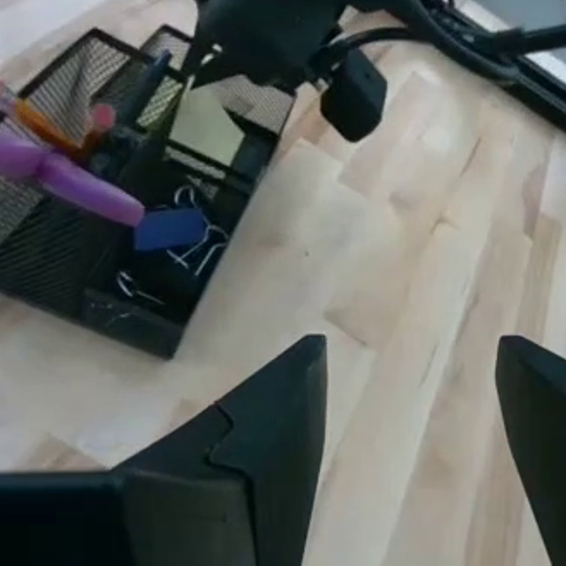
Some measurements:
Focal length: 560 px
Determine how far the end effector tips are from the blue eraser.
Options: 0.240 m | 0.147 m
0.240 m

How far forward, along the gripper's axis, is the organizer @ [55, 253] from the tips of the jaws?
Options: 0.267 m | 0.418 m | 0.109 m | 0.171 m
0.171 m

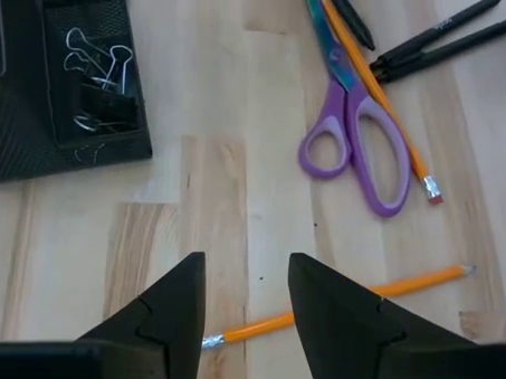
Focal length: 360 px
Determine how far the end effector tips are from the purple-handled scissors.
Options: 0.096 m | 0.197 m
0.197 m

How far forward, along the gripper's axis, is the orange pencil @ [412, 284] from the tips of the jaws?
Options: 0.162 m | 0.103 m
0.103 m

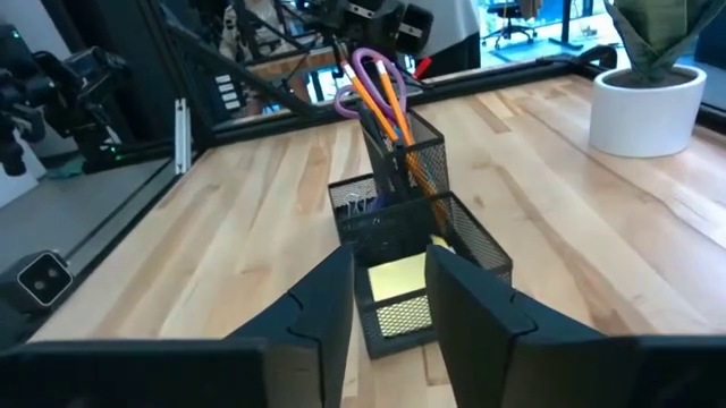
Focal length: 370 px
Determine how far the end effector tips are from the small potted plant.
Options: 0.391 m | 1.780 m | 0.834 m
0.391 m

